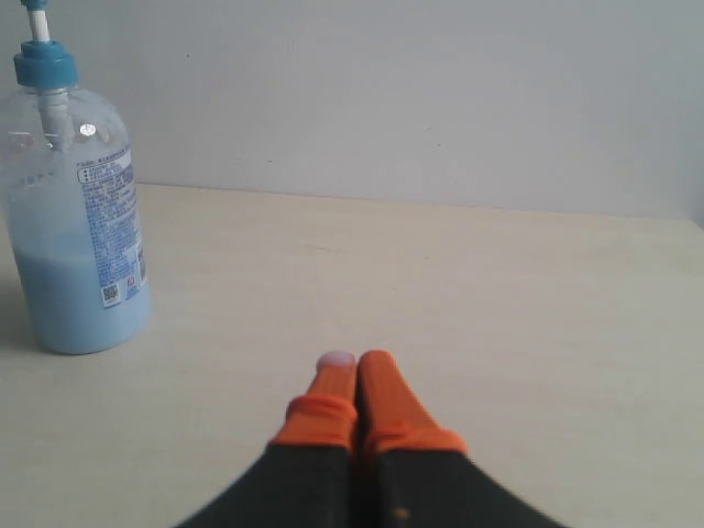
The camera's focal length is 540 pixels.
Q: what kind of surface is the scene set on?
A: A light, pale wood-toned tabletop against a plain wall.
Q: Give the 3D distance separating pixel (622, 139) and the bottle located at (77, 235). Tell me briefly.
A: 21.9 inches
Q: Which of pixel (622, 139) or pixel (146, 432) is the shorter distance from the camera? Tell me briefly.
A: That's pixel (146, 432).
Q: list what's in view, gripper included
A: pump bottle, table, wall, gripper fingers
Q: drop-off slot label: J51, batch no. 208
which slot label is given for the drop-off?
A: J51
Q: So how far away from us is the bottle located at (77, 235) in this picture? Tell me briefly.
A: 13.6 inches or so.
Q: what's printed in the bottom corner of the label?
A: a small QR-style square code
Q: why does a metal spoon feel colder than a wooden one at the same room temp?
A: Metal conducts heat away from your hand faster than wood does.
